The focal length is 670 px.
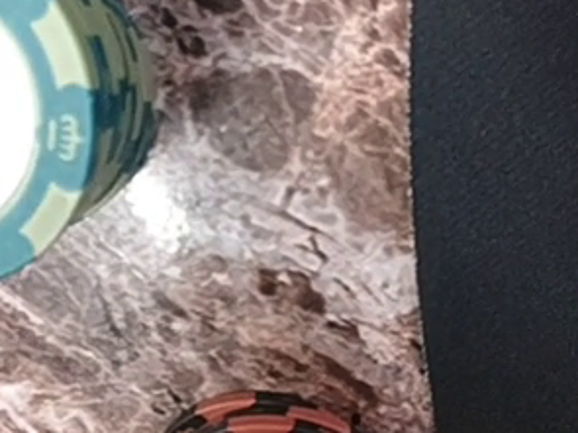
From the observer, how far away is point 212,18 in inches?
3.53

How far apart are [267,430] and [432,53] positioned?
5.9 cm

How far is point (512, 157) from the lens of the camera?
9.1cm

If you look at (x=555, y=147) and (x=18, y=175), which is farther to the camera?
(x=555, y=147)

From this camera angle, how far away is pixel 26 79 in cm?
6.3

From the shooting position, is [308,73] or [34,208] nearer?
[34,208]

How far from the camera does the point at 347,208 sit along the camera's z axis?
0.317 ft

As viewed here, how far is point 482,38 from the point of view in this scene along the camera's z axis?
0.282 ft

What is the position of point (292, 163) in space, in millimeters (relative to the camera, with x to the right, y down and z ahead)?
(1, -7, 95)

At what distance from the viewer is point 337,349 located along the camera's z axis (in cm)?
10.4

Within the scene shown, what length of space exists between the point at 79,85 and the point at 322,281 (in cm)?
5.0

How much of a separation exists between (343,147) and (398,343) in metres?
0.032

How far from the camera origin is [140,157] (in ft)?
0.305

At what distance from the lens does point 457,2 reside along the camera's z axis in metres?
0.085

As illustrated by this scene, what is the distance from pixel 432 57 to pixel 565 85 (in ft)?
0.064

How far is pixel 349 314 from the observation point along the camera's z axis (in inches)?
4.00

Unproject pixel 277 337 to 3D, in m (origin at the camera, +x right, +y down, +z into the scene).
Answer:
(-0.002, 0.019, 0.104)

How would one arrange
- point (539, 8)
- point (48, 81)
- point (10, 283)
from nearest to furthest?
1. point (48, 81)
2. point (539, 8)
3. point (10, 283)

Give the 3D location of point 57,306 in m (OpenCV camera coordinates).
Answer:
(-0.038, 0.015, 0.105)

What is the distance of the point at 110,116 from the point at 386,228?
45 mm

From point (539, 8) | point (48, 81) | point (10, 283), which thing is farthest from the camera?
point (10, 283)

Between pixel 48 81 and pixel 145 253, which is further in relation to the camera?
pixel 145 253

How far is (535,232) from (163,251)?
5.5 cm
